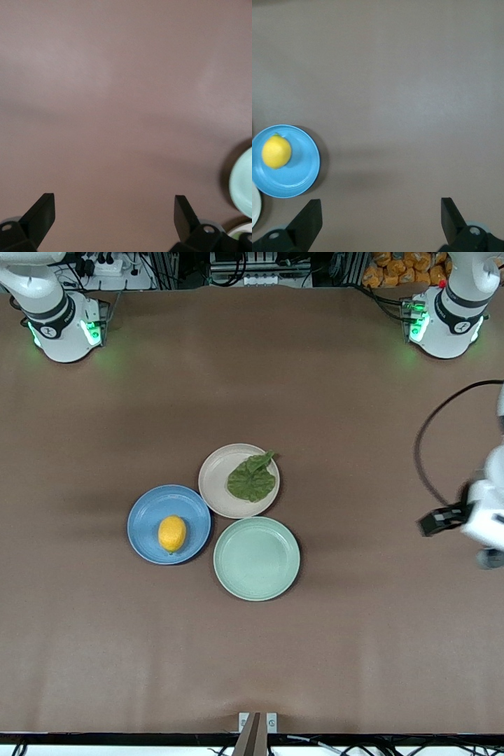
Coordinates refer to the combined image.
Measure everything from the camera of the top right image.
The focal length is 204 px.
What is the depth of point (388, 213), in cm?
56.5
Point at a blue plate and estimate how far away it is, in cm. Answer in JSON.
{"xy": [300, 173], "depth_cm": 55.7}
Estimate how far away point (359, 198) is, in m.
0.566
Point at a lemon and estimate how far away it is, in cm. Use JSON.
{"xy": [276, 151], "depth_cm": 50.7}
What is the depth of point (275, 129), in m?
0.549
